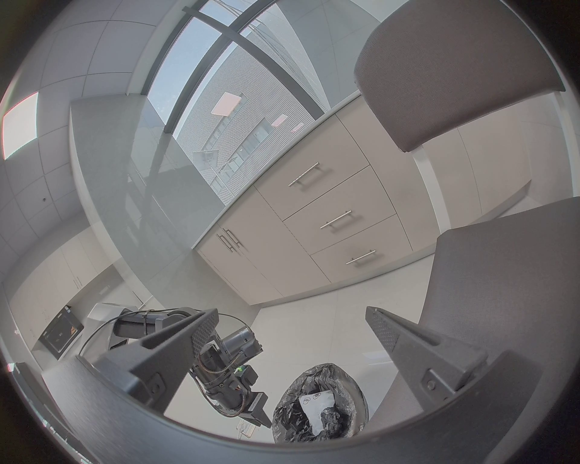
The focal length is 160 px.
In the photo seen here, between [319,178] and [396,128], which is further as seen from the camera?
[319,178]

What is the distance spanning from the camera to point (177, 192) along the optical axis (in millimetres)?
1162

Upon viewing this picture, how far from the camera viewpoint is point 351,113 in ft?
1.417

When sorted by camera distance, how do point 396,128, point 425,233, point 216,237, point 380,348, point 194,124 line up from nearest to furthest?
point 396,128 < point 380,348 < point 425,233 < point 216,237 < point 194,124

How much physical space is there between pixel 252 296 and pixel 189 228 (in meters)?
0.750

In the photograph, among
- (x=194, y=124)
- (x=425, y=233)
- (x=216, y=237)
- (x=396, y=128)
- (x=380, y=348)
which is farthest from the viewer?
(x=194, y=124)

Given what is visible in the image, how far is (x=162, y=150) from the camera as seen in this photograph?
1.152m

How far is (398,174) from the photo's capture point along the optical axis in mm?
477

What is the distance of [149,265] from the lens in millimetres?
794

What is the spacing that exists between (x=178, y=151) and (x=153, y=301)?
1.416 m

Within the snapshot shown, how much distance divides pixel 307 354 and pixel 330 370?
41.1 cm

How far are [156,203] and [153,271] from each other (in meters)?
0.532

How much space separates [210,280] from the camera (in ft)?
3.598

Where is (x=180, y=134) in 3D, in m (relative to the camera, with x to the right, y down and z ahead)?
(-1.114, -1.000, 1.237)

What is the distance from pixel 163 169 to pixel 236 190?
0.720m

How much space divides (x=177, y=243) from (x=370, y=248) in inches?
49.50

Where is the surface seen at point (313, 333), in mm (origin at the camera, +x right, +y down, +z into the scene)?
(129, 549, 753)

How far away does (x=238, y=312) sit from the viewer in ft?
3.770

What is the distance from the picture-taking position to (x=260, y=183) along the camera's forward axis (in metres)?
0.676

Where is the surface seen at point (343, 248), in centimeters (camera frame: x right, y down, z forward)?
(25.3, 7.6, 70.6)

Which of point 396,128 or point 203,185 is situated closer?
point 396,128

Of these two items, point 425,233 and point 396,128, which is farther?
point 425,233

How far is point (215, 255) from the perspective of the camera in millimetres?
1057
